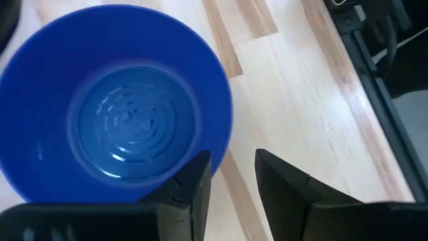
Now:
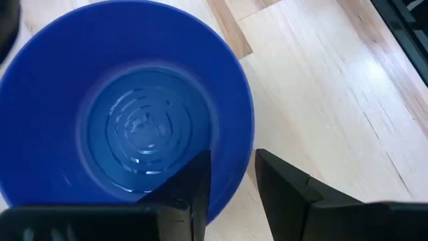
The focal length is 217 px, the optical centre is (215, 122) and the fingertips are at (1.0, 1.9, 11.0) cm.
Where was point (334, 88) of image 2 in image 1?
[306, 114]
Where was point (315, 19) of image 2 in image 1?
[299, 55]
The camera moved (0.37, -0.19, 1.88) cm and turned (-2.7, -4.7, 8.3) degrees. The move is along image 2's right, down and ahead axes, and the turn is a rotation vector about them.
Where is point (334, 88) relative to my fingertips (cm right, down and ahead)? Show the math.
Same point in image 1: (306, 114)
Lens distortion: small
Without the rotation = (306, 114) rotated by (2.7, 4.7, -8.3) degrees = (325, 88)
Parallax in x = 325 − 334 = -9 px, too small to triangulate
Depth by eye ≈ 15.2 cm
Right of the camera = (x − centre x) × depth / focal length = (334 − 215) × 15.2 / 217 = 8.3 cm
Down from the camera = (y − centre y) × depth / focal length = (88 − 122) × 15.2 / 217 = -2.4 cm
From the fingertips = (right, down, depth) − fingertips = (8.3, -2.4, 15.2) − (1.0, 1.9, 11.0) = (7.3, -4.3, 4.2) cm
Between the fingers? no
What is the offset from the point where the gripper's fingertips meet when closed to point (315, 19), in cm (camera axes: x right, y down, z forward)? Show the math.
Same point in image 1: (299, 55)
Lens distortion: small
Without the rotation = (299, 55) rotated by (2.7, 4.7, -8.3) degrees = (310, 28)
Parallax in y = 28 − 19 = 9 px, too small to triangulate
Depth by eye ≈ 16.0 cm
Right of the camera ≈ 7.5 cm
Down from the camera ≈ -7.7 cm
From the fingertips = (right, down, depth) − fingertips = (7.5, -7.7, 16.0) − (1.0, 1.9, 11.0) = (6.5, -9.6, 5.0) cm
Between the fingers? no
